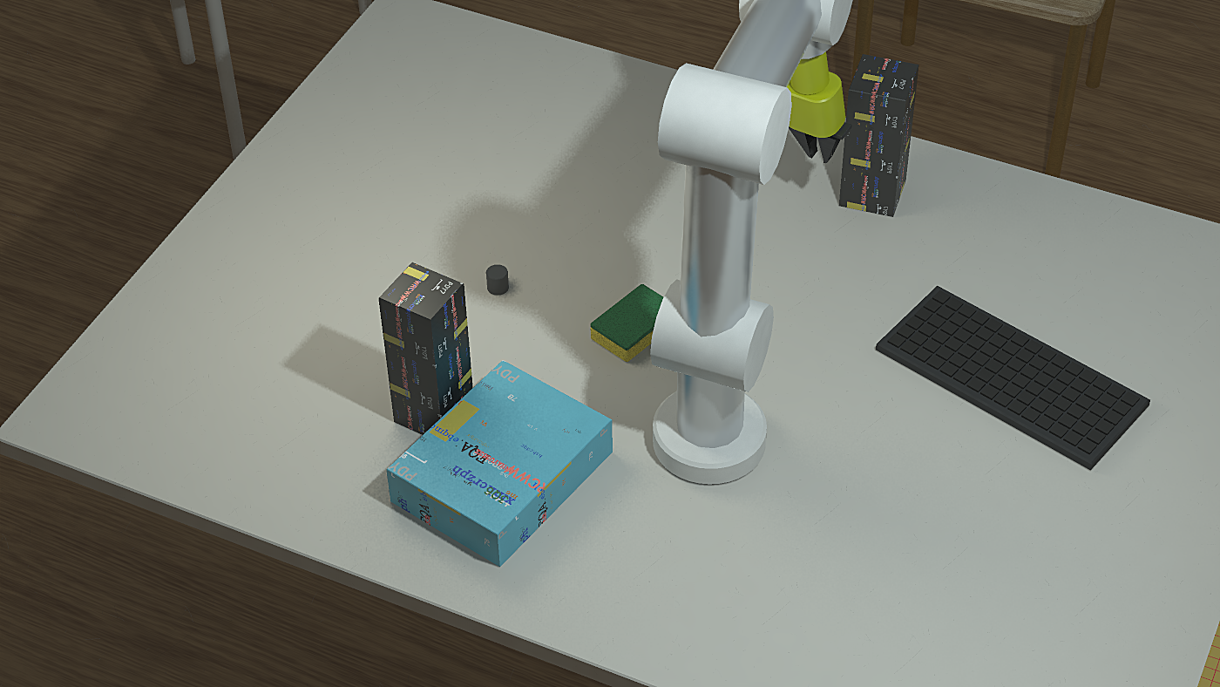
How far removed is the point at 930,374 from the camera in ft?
8.575

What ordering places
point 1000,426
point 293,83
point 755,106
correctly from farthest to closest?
point 293,83 → point 1000,426 → point 755,106

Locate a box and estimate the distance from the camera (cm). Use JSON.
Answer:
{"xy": [425, 346], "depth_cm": 245.1}

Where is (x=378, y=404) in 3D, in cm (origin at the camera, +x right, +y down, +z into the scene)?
(-27.5, 7.2, 260.8)

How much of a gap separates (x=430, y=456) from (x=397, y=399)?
10.9 cm

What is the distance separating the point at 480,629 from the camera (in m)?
2.396

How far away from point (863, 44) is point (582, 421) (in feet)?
5.561

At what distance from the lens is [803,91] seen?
2.612 m

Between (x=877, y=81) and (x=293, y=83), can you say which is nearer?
(x=877, y=81)

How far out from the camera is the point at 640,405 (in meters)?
2.601

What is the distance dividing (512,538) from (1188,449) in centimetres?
79.0

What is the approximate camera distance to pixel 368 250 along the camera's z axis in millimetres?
2791

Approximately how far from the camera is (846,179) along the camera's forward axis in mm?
2800

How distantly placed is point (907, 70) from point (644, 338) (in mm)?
472

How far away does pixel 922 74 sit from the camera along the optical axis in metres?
4.389

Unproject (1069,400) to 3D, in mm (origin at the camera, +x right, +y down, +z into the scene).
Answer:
(539, 67, 2578)

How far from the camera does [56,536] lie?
3598 mm

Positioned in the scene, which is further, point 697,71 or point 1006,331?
point 1006,331
